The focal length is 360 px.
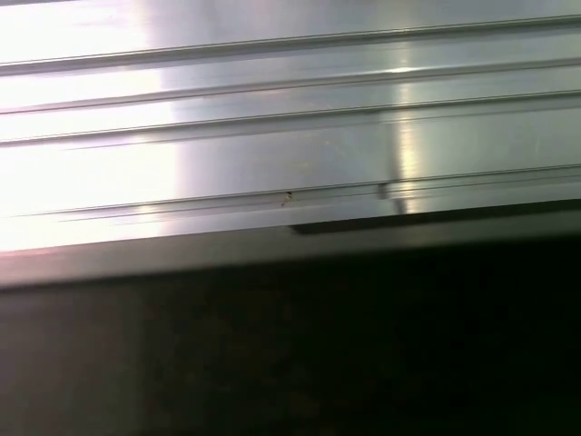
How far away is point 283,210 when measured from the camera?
7.69 inches

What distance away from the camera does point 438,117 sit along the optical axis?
194mm

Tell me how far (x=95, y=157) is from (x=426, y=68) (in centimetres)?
18.4

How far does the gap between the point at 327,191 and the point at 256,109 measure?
5.8 cm

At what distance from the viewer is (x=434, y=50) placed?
0.190 meters

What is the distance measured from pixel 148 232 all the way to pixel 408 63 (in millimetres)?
167

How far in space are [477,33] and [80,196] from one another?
0.763ft

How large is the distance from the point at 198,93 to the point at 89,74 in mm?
59

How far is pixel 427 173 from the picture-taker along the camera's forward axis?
0.639 ft

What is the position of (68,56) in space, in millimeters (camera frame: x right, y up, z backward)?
(-117, 87, -187)

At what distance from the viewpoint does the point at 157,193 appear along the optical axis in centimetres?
19.5

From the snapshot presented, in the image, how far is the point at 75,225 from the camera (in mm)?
194

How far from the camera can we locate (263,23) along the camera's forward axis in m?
0.188

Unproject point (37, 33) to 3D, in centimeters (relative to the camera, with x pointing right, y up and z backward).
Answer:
(-13.3, 10.0, -18.7)

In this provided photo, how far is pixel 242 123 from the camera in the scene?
7.60 inches

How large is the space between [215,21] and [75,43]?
7.5 centimetres

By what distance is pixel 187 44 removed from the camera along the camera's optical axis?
0.617 feet

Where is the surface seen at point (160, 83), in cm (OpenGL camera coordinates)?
(-6.9, 7.4, -18.9)
